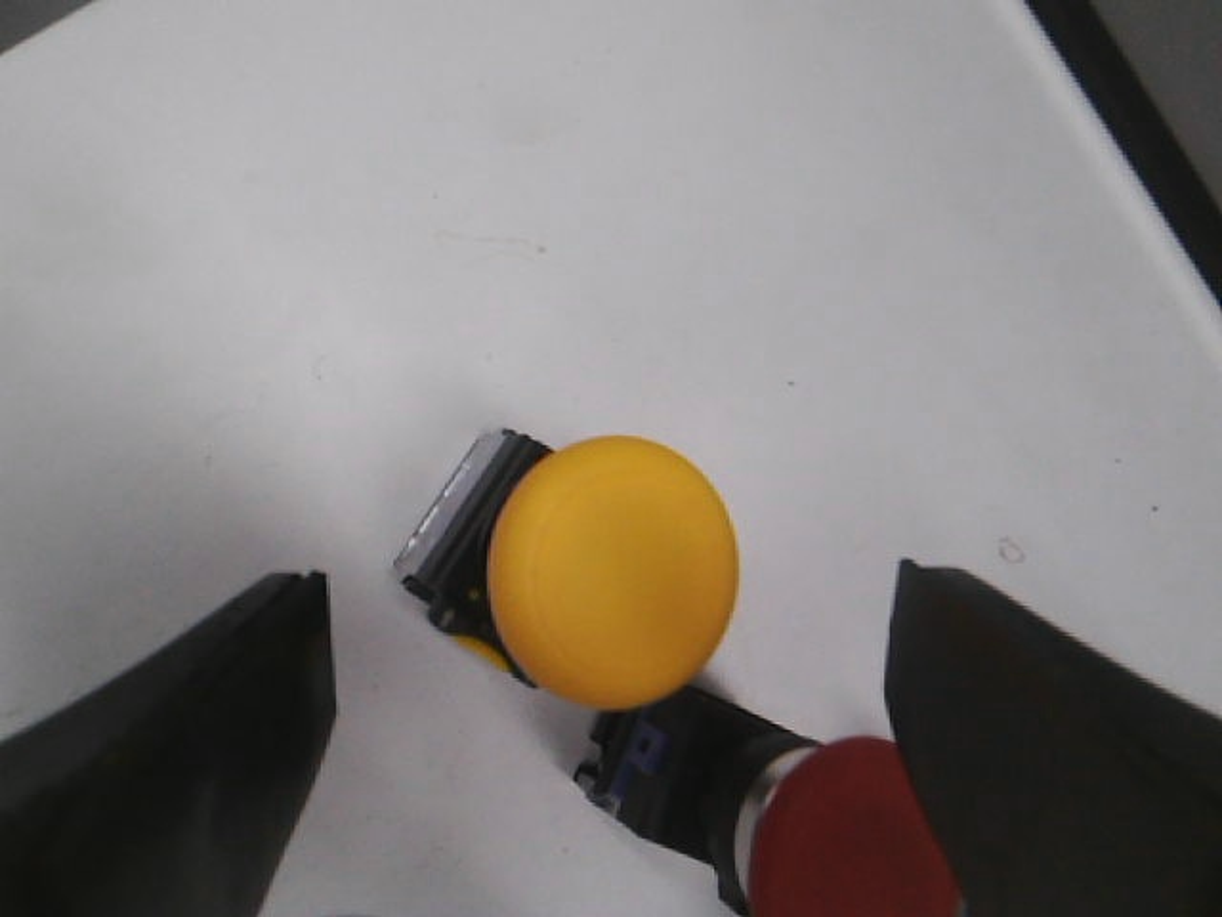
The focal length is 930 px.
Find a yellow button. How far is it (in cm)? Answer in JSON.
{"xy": [613, 554], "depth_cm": 13.5}
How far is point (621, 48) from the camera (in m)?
0.227
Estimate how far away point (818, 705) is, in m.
0.234
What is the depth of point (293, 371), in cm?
19.2
